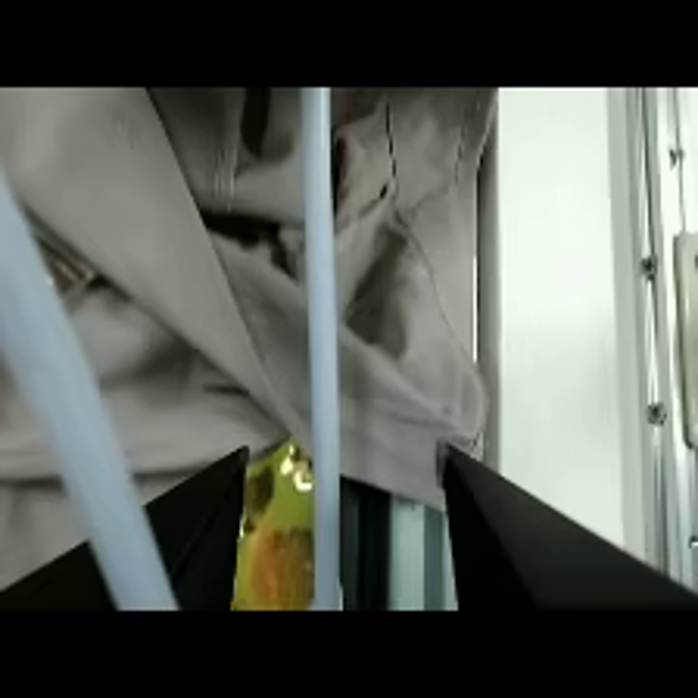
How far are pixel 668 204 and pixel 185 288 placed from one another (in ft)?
0.757

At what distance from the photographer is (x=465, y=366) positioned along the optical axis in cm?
28.7

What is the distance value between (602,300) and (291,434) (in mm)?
157

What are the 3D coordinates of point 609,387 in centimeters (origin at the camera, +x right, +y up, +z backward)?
(12.3, -1.2, -32.5)

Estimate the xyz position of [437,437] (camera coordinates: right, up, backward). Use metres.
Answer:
(0.041, -0.028, -0.276)

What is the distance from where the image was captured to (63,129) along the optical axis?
0.248 metres

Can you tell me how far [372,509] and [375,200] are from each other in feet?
0.391

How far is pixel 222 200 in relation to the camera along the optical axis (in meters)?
0.271

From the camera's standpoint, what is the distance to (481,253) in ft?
1.023

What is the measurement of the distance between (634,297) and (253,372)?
0.599 ft

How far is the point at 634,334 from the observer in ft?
1.094

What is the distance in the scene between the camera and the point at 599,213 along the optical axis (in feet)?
1.099

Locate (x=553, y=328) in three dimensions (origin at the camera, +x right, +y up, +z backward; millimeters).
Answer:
(97, 14, -319)

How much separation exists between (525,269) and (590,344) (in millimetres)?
44

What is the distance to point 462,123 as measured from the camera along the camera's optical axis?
1.026ft

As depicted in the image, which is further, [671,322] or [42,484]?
[671,322]

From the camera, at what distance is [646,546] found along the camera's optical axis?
32.2 centimetres

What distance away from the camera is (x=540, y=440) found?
31.0 cm

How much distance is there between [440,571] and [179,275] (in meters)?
0.150
